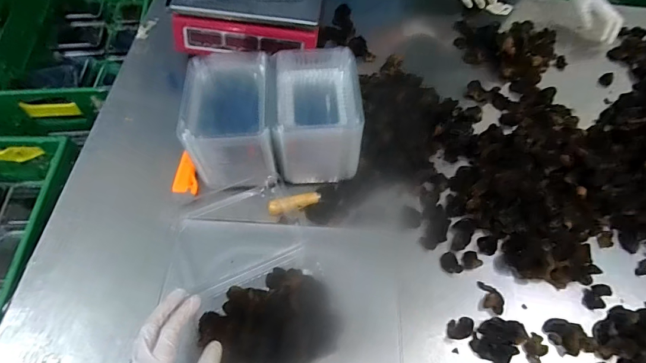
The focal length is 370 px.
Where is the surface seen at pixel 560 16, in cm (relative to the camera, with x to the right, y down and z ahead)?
(66.8, -46.3, 103.6)

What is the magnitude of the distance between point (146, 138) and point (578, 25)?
109.9cm

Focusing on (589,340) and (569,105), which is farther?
(569,105)

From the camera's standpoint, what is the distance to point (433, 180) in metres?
0.682

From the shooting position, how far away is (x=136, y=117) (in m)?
0.709

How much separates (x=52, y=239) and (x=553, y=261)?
2.703ft

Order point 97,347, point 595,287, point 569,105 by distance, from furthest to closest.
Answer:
point 569,105
point 595,287
point 97,347

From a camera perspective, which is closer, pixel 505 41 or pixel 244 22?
pixel 244 22

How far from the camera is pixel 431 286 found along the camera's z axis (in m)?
0.589

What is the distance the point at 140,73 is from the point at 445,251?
2.270ft

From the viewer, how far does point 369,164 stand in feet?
2.220

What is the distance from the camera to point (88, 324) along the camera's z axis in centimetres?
53.8

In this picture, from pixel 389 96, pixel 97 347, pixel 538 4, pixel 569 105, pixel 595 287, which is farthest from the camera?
pixel 538 4

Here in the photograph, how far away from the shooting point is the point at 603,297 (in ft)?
1.987

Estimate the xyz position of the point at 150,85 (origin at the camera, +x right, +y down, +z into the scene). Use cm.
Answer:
(-35.1, -19.6, 75.0)

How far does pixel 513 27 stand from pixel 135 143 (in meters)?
0.938

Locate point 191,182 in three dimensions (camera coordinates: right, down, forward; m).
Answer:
(-0.229, 0.002, 0.642)

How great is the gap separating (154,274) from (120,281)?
0.168 feet

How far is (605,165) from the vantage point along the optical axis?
684 millimetres

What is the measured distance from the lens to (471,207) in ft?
2.142

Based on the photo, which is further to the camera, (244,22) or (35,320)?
(244,22)

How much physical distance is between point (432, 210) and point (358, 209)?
0.432ft

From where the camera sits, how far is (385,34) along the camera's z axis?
1.050m
